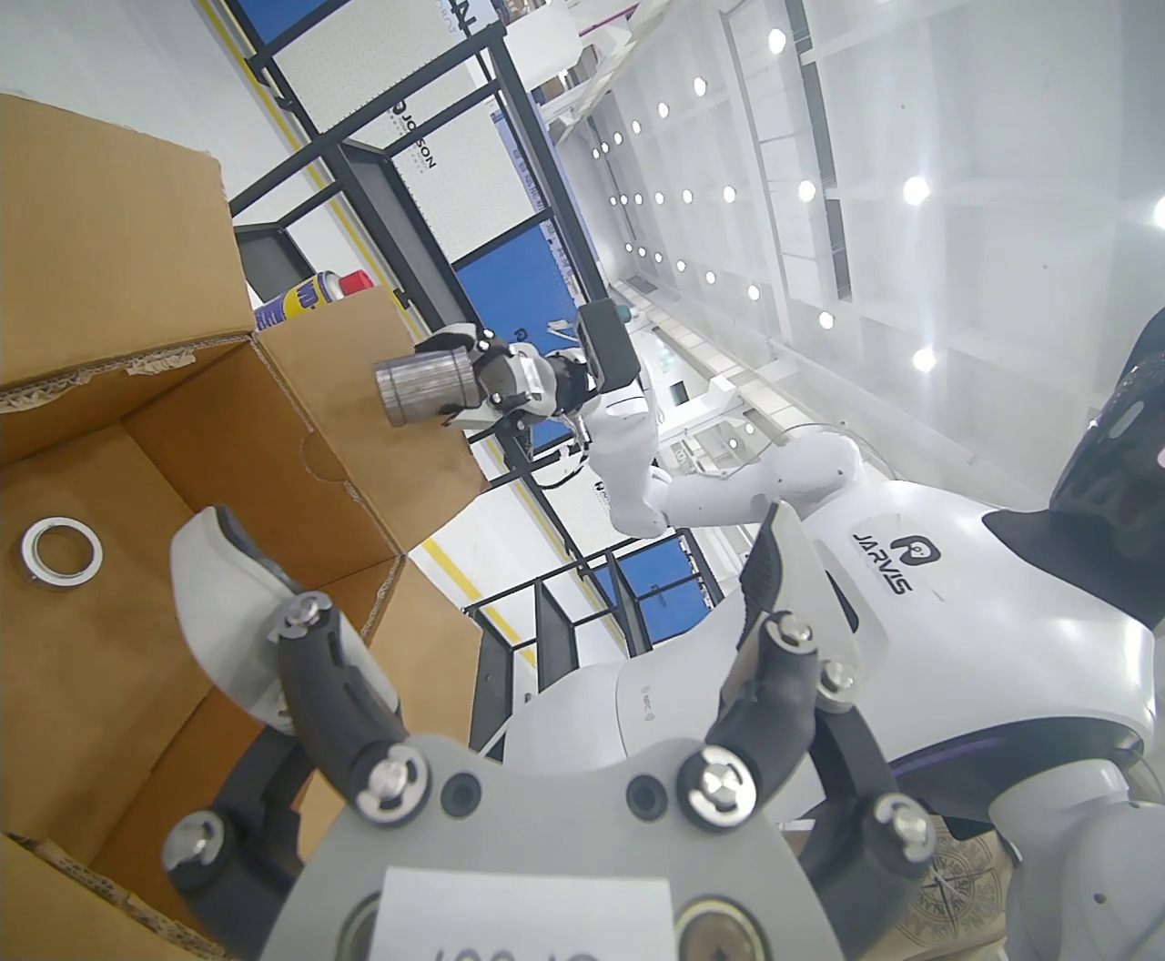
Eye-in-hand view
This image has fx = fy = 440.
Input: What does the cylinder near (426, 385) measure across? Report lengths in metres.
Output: Close to 0.055 metres.
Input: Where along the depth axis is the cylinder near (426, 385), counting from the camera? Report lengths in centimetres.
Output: I'd say 37.2 centimetres.
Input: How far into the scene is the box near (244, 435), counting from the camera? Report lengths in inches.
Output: It's about 14.4 inches away.
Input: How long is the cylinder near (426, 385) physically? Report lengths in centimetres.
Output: 7.9 centimetres, roughly.
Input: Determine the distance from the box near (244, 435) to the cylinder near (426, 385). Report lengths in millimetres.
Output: Somewhere around 162 millimetres.
